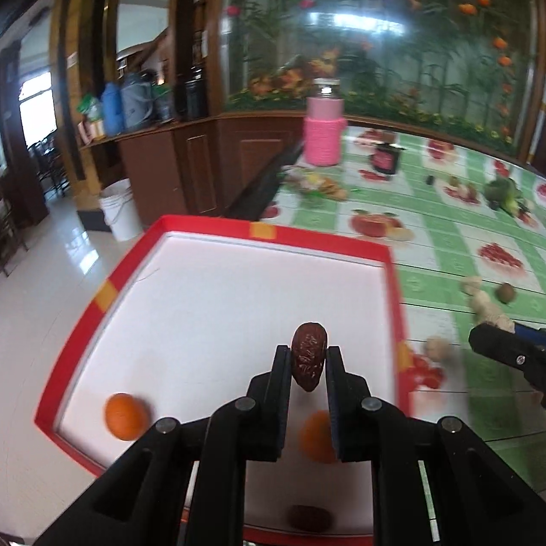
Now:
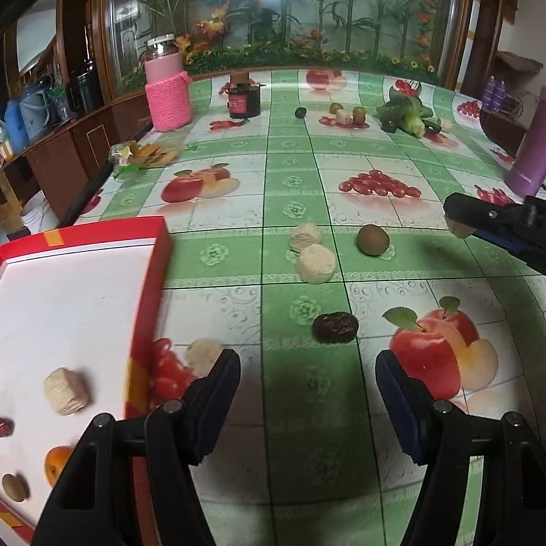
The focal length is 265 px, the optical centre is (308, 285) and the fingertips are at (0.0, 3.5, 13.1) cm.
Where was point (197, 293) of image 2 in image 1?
[413, 308]
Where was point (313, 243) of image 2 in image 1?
[479, 289]
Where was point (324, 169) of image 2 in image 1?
[464, 236]
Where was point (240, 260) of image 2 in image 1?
[433, 291]
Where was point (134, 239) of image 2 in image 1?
[360, 258]
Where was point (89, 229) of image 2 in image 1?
[312, 238]
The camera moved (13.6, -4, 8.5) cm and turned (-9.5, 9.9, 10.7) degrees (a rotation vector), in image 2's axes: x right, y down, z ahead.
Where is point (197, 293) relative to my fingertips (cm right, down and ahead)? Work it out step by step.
In image 1: (413, 308)
Lens distortion: too large to triangulate
Depth by eye ≈ 17.4 cm
Right of the camera ≈ -7.8 cm
Down from the camera ≈ 0.6 cm
Offset = (right, down, depth) − fingertips = (-7.8, 0.6, 17.4) − (0.0, 3.5, 13.1) = (-7.8, -2.9, 4.3) cm
Would the fingertips close on that exact spot? no
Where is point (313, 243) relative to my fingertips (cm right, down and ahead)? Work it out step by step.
In image 1: (479, 289)
Lens distortion: too large to triangulate
Depth by eye ≈ 19.0 cm
Right of the camera = (x − centre x) × depth / focal length = (313 − 308) × 19.0 / 265 = 0.4 cm
Down from the camera = (y − centre y) × depth / focal length = (243 − 285) × 19.0 / 265 = -3.0 cm
Offset = (right, down, depth) − fingertips = (0.4, -3.0, 19.0) − (0.0, 3.5, 13.1) = (0.4, -6.5, 5.9) cm
Would the fingertips close on that exact spot? no
